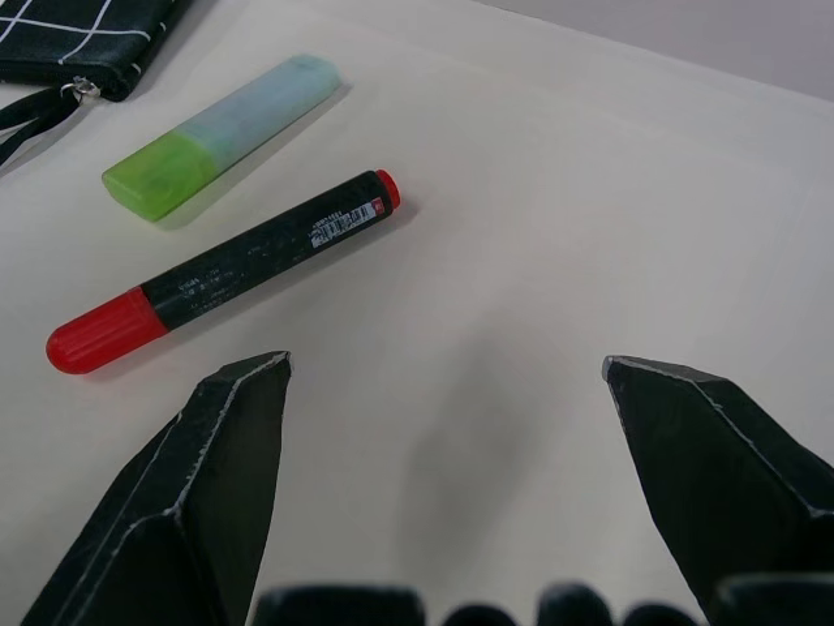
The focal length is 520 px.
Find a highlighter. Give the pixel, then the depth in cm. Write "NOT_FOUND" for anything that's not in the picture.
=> (220, 136), 22.3 cm
